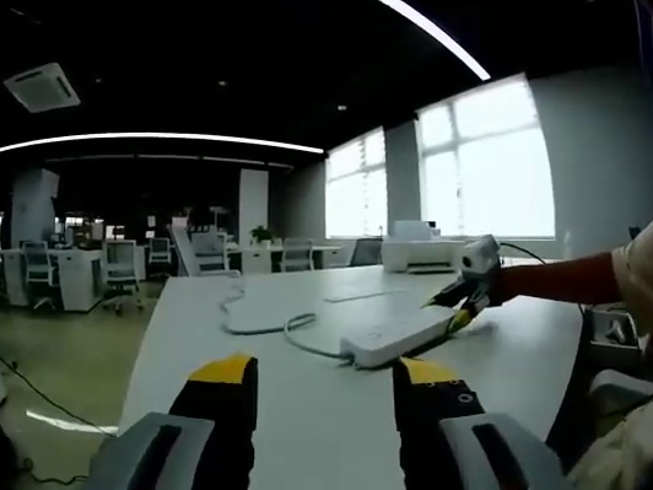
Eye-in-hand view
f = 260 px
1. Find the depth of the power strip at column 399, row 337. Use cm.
32.5 centimeters, roughly.
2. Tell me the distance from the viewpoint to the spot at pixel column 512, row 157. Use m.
I'd say 2.079 meters.
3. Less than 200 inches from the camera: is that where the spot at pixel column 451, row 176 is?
Yes
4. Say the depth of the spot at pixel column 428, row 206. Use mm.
3079 millimeters from the camera.
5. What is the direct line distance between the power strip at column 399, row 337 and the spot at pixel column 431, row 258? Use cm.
Roughly 100.5 centimeters in a straight line.
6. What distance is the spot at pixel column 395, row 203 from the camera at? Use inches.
The camera is 136.9 inches from the spot at pixel column 395, row 203.
